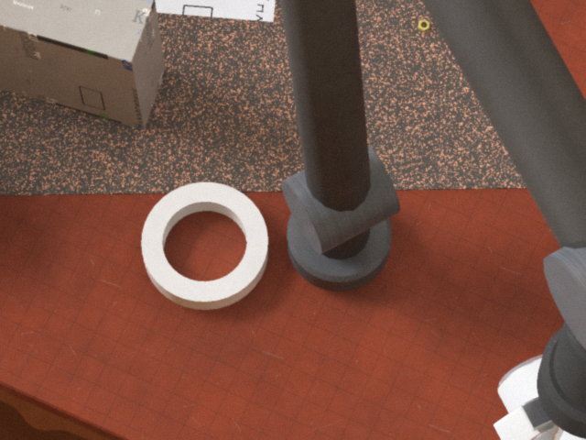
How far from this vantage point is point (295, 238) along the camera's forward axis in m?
1.968

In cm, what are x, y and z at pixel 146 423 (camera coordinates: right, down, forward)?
(-12.8, 17.9, 194.7)

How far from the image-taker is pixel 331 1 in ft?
5.143

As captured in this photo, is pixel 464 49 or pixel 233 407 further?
pixel 233 407

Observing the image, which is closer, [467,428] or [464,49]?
[464,49]

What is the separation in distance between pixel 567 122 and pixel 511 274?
73.6 centimetres

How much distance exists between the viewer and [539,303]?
198.2cm

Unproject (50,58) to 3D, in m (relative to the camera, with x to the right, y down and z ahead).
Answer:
(-0.213, -0.142, 1.947)

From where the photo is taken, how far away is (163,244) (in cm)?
199.3

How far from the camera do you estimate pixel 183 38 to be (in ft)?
6.800

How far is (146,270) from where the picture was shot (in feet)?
6.529

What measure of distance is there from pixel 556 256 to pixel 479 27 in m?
0.139

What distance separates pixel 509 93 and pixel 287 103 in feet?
2.614

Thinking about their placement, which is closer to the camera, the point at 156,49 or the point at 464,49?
the point at 464,49

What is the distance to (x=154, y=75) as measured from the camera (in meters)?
2.014

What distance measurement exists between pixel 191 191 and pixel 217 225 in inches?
1.62

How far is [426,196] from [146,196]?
0.254m

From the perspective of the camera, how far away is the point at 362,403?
1952mm

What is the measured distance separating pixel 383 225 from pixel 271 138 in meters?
0.144

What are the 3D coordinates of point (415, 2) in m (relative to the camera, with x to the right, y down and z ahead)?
(0.115, -0.204, 2.084)

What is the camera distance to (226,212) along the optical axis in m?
2.003
